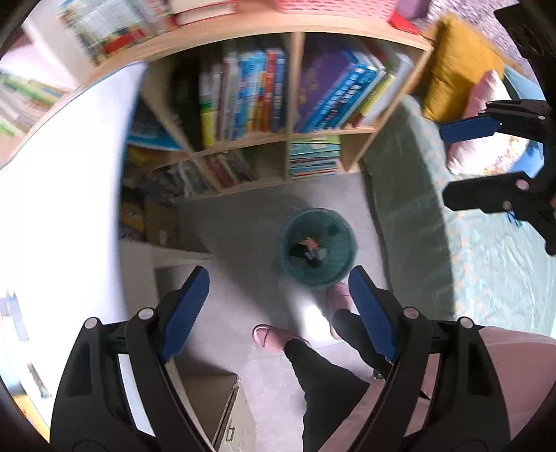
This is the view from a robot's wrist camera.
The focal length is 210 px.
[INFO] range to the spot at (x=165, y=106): 14.5 inches.
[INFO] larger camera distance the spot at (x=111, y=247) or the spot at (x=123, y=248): The spot at (x=123, y=248).
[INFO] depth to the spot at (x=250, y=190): 36.3 inches.
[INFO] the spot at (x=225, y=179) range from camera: 32.0 inches.
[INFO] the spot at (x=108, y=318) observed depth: 5.1 inches.
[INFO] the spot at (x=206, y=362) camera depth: 29.6 inches.
